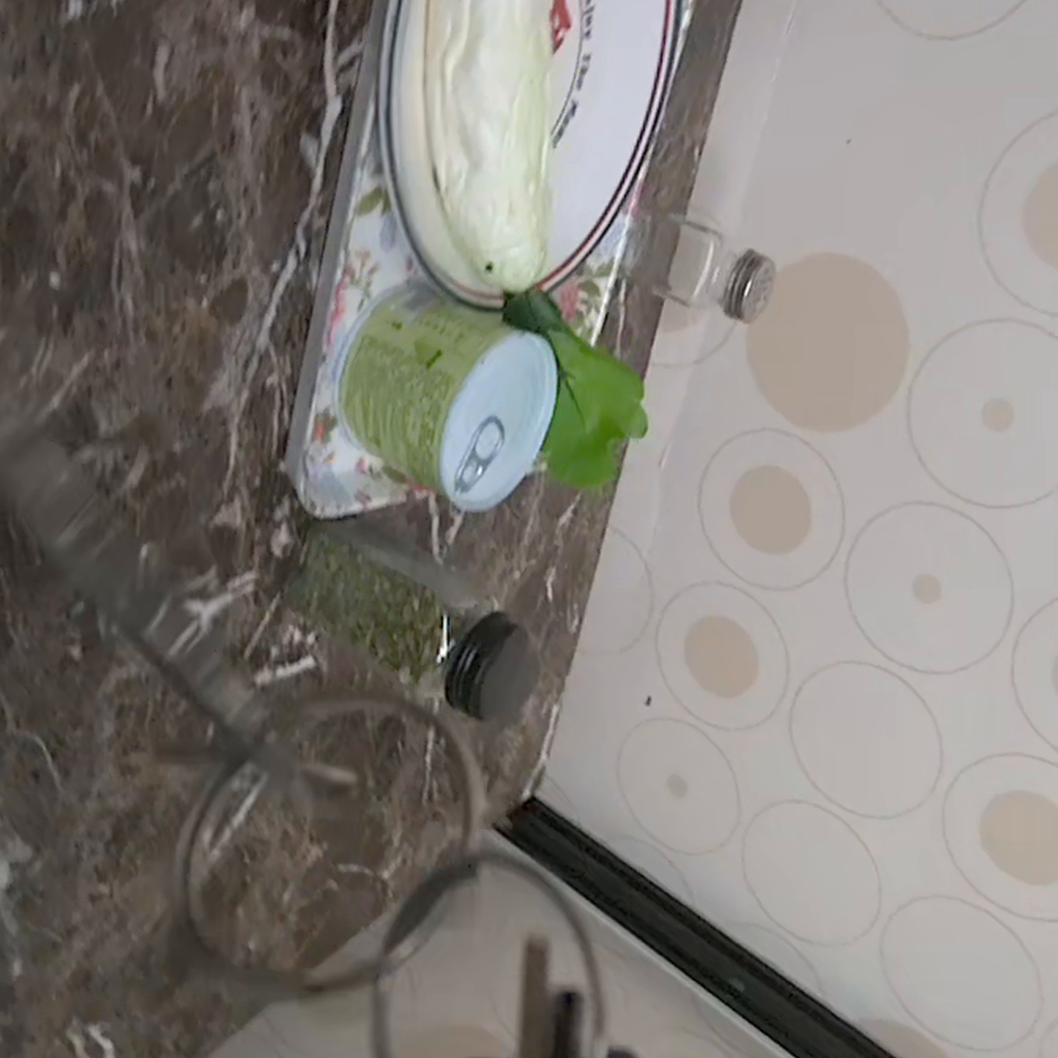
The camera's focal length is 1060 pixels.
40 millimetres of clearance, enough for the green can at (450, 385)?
nope
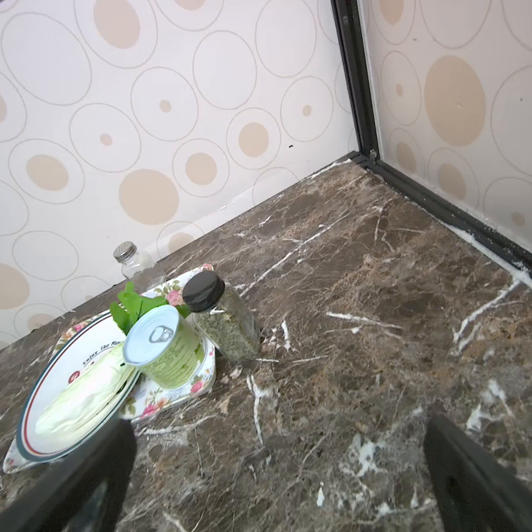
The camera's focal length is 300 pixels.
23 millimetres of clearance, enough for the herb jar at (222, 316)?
nope
